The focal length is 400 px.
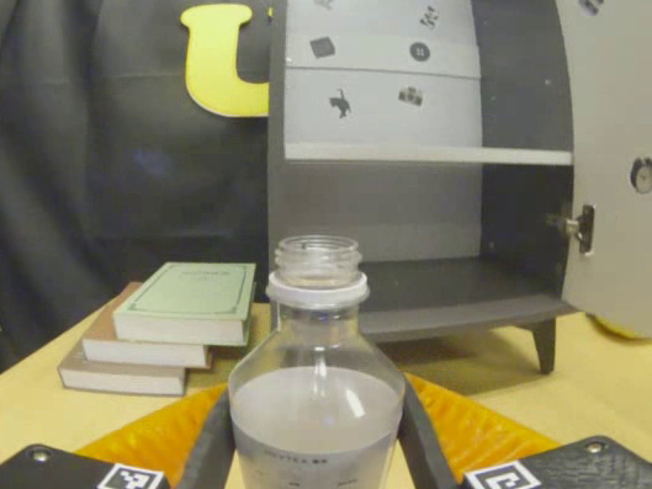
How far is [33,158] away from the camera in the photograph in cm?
70.8

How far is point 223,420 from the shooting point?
12.2 cm

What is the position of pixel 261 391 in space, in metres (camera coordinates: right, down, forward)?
(-0.020, 0.053, 0.116)

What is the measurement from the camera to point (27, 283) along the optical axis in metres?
0.742

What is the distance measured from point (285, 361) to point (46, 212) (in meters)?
0.890

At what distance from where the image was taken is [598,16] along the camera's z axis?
0.991 feet

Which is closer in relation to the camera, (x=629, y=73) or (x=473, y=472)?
(x=473, y=472)

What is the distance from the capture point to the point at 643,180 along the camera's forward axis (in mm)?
304

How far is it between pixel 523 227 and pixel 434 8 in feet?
1.656

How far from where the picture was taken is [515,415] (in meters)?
0.416

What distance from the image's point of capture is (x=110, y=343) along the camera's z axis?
0.451 metres

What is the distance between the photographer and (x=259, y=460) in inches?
4.48

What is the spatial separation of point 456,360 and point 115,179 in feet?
2.584

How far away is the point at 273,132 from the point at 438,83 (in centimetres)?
45.1

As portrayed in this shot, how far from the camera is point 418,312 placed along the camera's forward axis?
46.5 cm

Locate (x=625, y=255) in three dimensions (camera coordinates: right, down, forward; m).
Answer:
(0.326, 0.028, 0.340)

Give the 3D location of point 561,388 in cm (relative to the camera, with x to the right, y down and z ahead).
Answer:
(33.1, 24.7, 45.6)

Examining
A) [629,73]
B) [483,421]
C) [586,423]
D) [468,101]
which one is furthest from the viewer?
[468,101]

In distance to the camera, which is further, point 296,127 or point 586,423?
point 296,127

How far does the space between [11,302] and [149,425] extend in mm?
955

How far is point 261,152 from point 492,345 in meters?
0.628

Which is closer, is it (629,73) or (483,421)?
(483,421)

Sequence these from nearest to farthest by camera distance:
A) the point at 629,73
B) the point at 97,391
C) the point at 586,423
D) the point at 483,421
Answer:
the point at 483,421 → the point at 629,73 → the point at 586,423 → the point at 97,391
